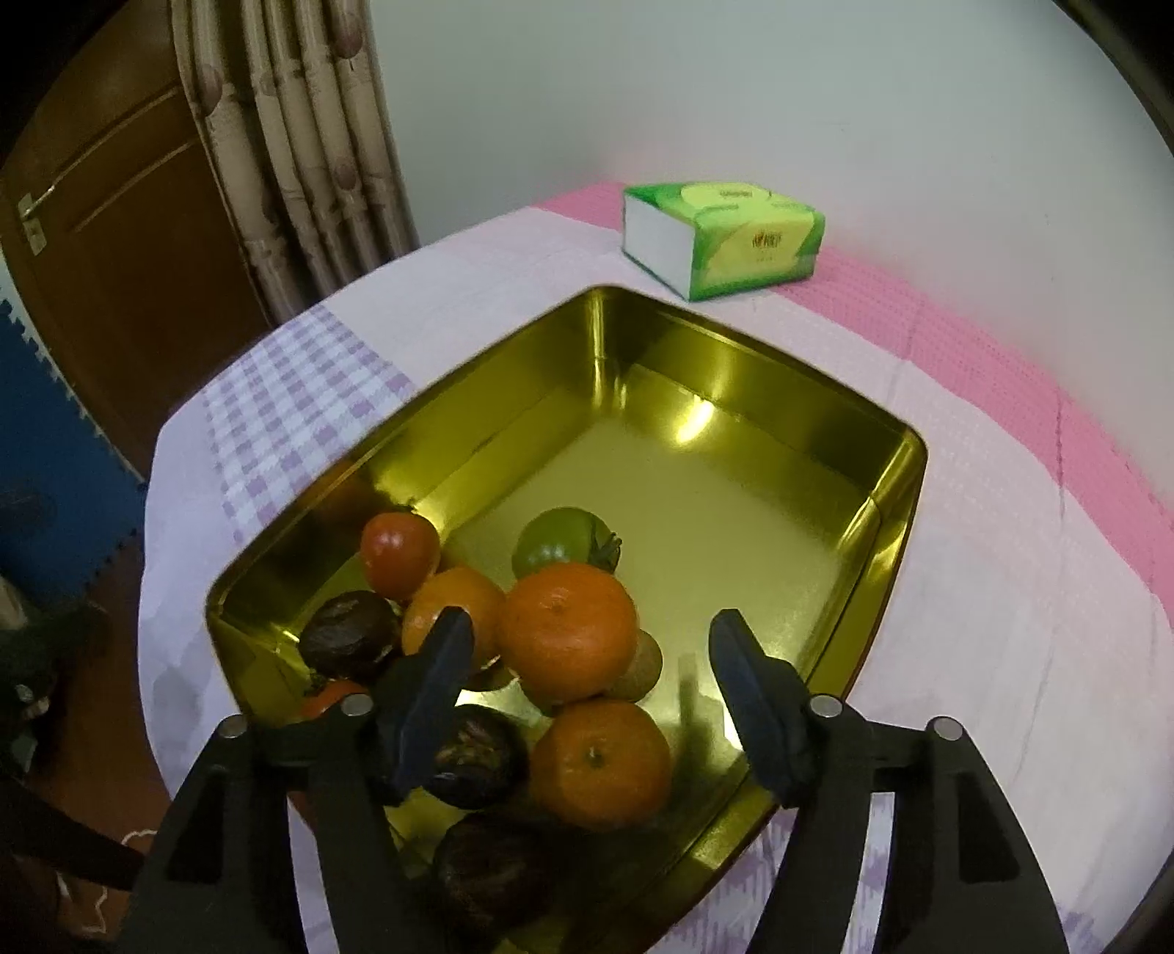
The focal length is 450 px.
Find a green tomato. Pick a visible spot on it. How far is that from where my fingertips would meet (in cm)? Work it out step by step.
Where the fingertips would meet: pixel (593, 622), depth ≈ 12.9 cm
Green tomato: pixel (562, 540), depth ≈ 14.5 cm
Ahead = object depth - fingertip depth = 14.5 - 12.9 = 1.6 cm
Right of the fingertips ≈ -1.0 cm
Down from the fingertips ≈ -2.3 cm
Total distance = √(ahead² + right² + down²) = √(1.6² + (-1.0)² + (-2.3)²) = 3.0 cm
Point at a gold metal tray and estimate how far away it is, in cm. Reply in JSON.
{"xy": [899, 470], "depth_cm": 15.5}
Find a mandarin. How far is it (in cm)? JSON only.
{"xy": [569, 632], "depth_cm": 10.9}
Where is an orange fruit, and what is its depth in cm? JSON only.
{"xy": [478, 592], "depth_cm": 13.9}
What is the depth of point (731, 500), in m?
0.187
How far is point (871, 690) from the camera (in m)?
0.136
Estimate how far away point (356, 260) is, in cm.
88.2
